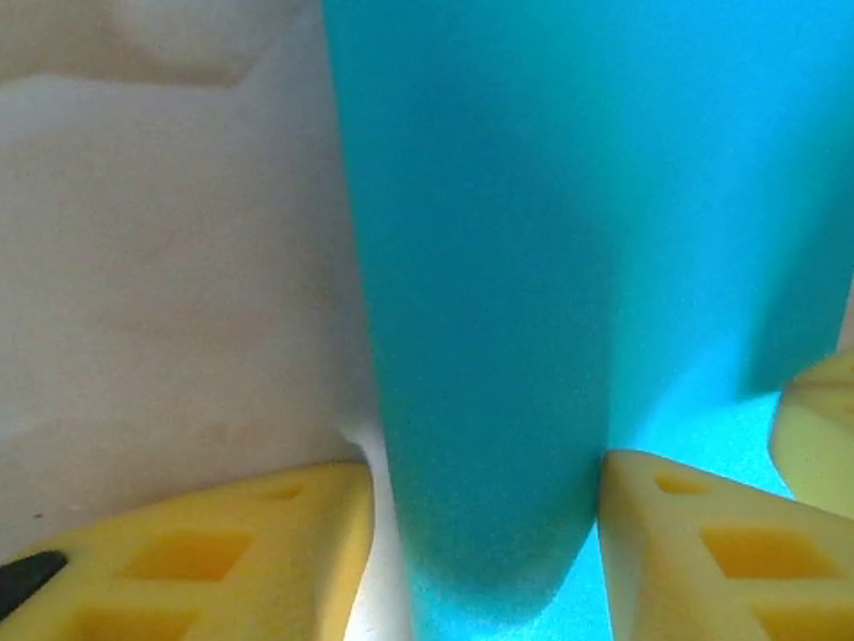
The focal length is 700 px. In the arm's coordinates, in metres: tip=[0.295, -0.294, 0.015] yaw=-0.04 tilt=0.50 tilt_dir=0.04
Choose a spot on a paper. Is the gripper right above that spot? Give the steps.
Paper: pixel (623, 114)
Where the gripper would land: (472, 479)
Error right in the image ≈ 0.020 m
Error up in the image ≈ 0.048 m
Image right, in the arm's axes = (cos(yaw), sin(yaw)) = (cos(-0.04), sin(-0.04)) = (0.999, -0.040)
Image up, in the arm's axes = (-sin(yaw), cos(yaw)) = (0.040, 0.999)
Move = error right * image right + error up * image up = 0.020 * (0.999, -0.040) + 0.048 * (0.040, 0.999) = (0.022, 0.047) m
New position = tip + move = (0.295, -0.294) + (0.022, 0.047) = (0.317, -0.247) m
Length of the move = sqrt(0.022^2 + 0.047^2) = 0.052 m
Lined up (within 0.02 m)? 0.052 >= 0.02, so no
